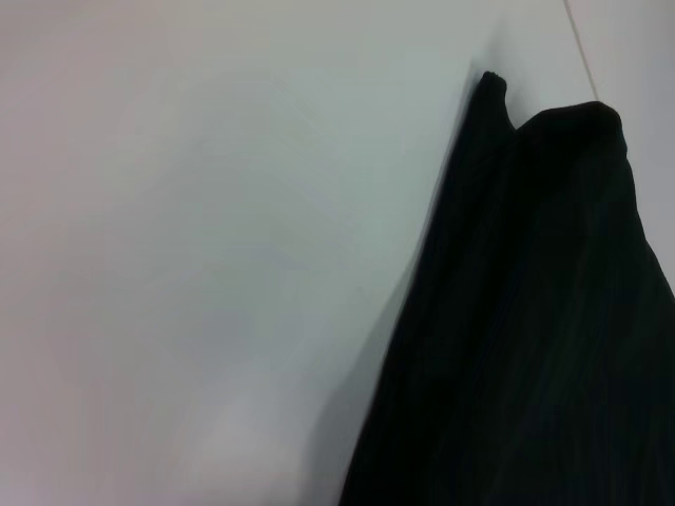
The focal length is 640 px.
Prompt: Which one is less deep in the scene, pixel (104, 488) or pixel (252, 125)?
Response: Pixel (104, 488).

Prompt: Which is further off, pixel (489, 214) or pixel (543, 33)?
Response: Pixel (543, 33).

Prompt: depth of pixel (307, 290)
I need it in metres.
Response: Approx. 0.187 metres.

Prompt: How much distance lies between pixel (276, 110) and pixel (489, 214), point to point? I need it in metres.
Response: Approx. 0.121 metres.

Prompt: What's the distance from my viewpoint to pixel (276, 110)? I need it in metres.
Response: Approx. 0.182 metres.

